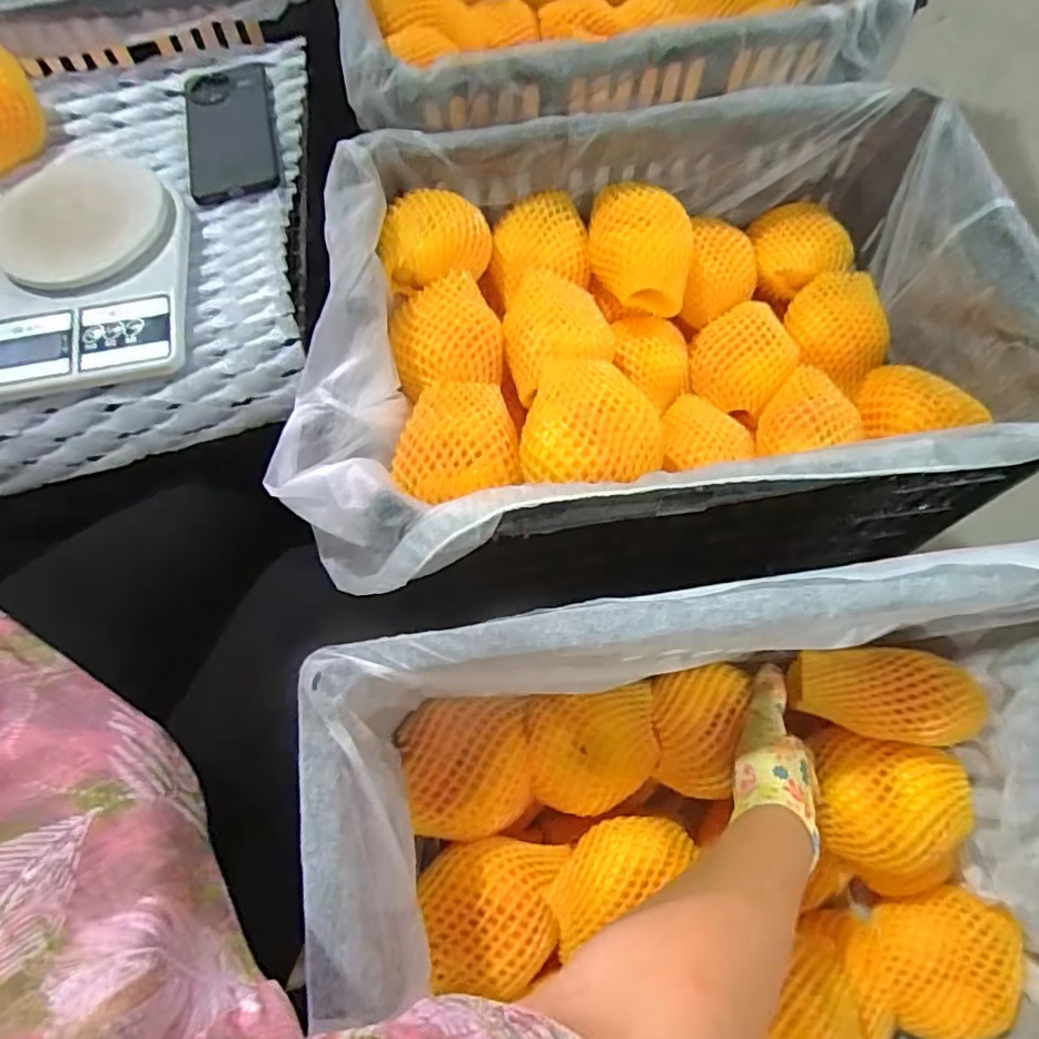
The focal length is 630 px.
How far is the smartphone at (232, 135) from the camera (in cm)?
56.4
